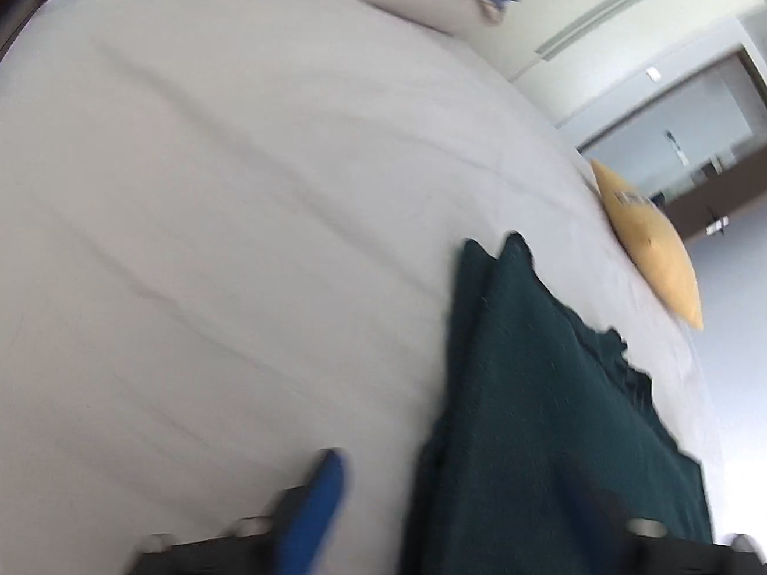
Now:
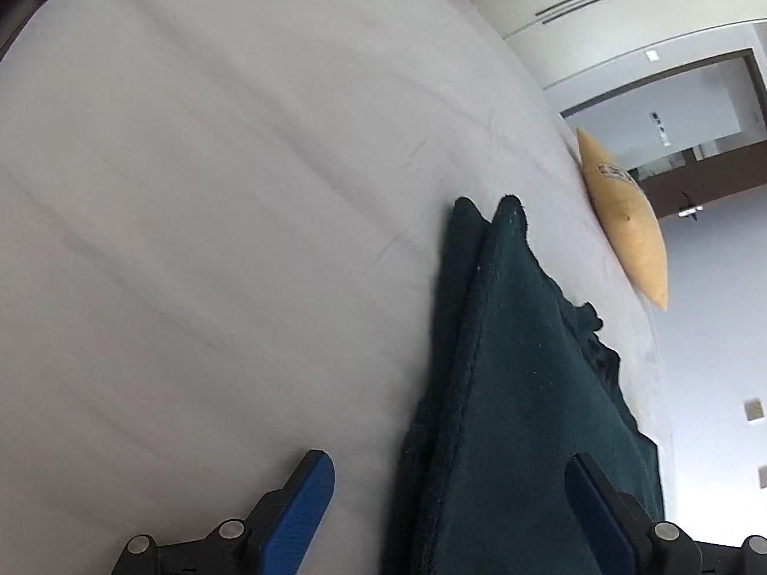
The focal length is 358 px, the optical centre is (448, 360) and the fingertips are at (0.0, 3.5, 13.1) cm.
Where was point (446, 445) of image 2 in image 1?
[460, 452]
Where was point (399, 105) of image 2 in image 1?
[404, 163]
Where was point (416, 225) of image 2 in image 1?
[427, 268]
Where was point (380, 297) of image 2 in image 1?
[396, 329]
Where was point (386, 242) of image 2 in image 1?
[399, 284]
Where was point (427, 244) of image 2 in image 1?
[438, 284]
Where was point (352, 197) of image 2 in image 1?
[367, 247]
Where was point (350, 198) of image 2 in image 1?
[365, 249]
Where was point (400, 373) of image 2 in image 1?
[418, 392]
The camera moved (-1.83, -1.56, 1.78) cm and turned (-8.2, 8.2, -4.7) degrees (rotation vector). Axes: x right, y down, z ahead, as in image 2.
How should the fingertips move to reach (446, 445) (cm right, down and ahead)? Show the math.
Match in image 1: (460, 452)
Lens distortion: small
Without the rotation = (460, 452) rotated by (8.2, -8.2, 4.7) degrees = (404, 398)
Shift in y = 398 - 445 = -47 px
Pixels from centre = 398 - 360 = 38 px
Depth = (focal length × move down - pixels from centre × move ahead) / shift = (358 × (-1.56) - 38 × 1.78) / (-47) = (-558.48 - 67.64) / (-47) = -626.12 / (-47) = 13.3 cm
Right of the camera = (x - centre x) × depth / focal length = (446 - 448) × 13.3 / 358 = -0.1 cm
Down from the camera = (y - centre y) × depth / focal length = (445 - 360) × 13.3 / 358 = 3.2 cm
From the fingertips = (right, down, depth) - fingertips = (-0.1, 3.2, 13.3) - (0.0, 3.5, 13.1) = (-0.1, -0.3, 0.2) cm
Between the fingers? yes
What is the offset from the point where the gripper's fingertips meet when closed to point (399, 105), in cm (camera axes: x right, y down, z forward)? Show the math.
Match in image 1: (404, 163)
Lens distortion: too large to triangulate
Depth by eye ≈ 18.2 cm
Right of the camera ≈ -3.1 cm
Down from the camera ≈ -16.1 cm
From the fingertips = (right, down, depth) - fingertips = (-3.1, -16.1, 18.2) - (0.0, 3.5, 13.1) = (-3.1, -19.6, 5.1) cm
Between the fingers? no
